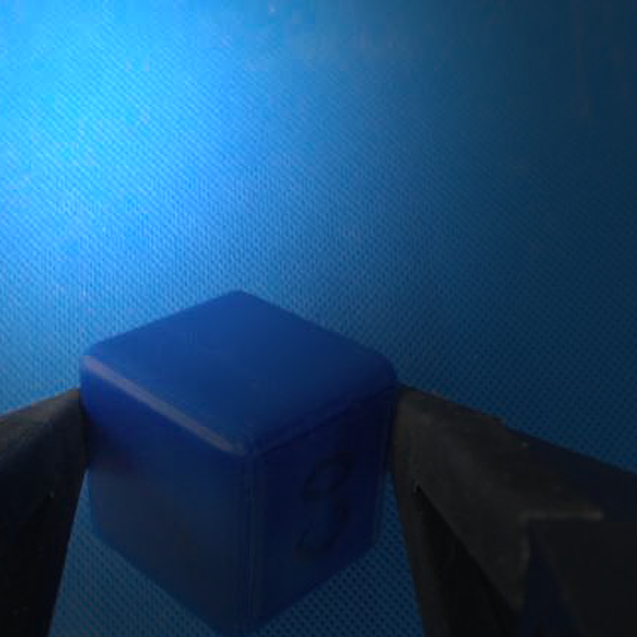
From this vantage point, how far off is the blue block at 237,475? Approximately 5.0 inches.
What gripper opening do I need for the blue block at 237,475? roughly 1.8 inches
